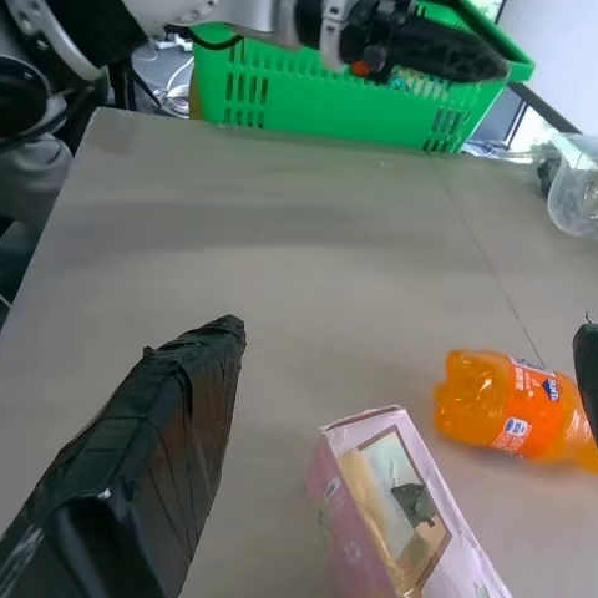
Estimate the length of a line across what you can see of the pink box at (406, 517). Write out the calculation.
True span ≈ 6.9 cm
Edges: (331, 561), (450, 493)
Span in the image = √((450 − 331)² + (561 − 493)²) = 137 px
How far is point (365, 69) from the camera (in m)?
0.331
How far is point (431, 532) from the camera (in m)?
0.219
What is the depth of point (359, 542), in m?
0.220
